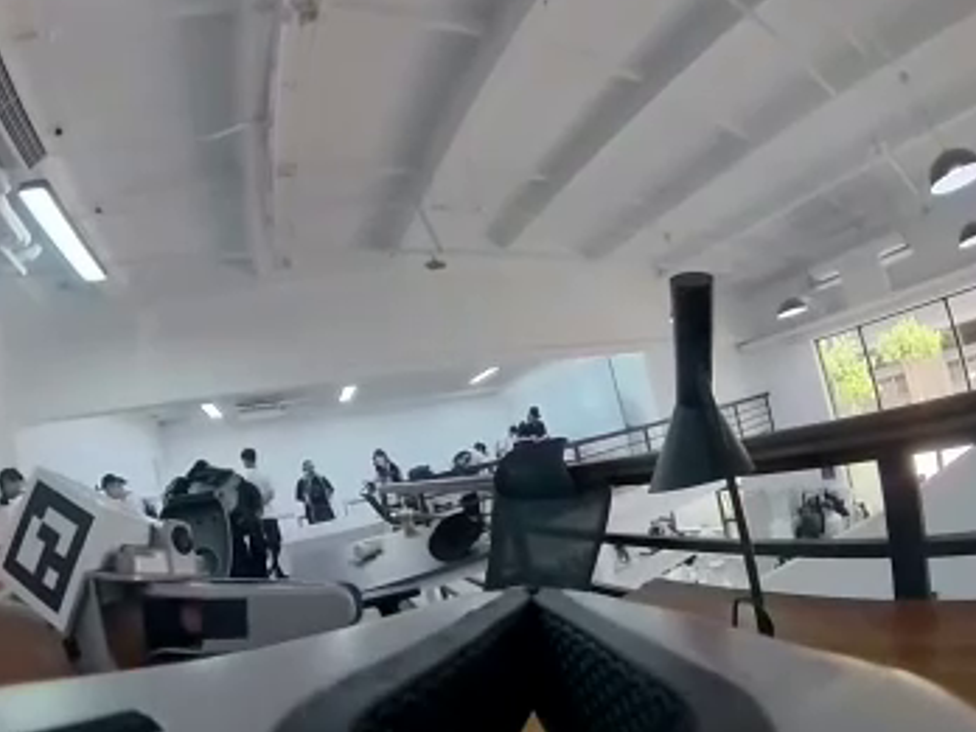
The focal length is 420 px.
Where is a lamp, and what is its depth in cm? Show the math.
Position in the image: (702, 422)
Edges: (657, 463), (746, 451)
Apparent span = √((746 - 657)² + (463 - 451)²) = 90 px
True span ≈ 11.0 cm
Distance = focal length × true span / apparent span = 420 × 11.0 / 90 = 51.3 cm
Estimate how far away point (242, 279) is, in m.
3.983
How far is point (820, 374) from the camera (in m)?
6.529
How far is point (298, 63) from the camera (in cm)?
191.8
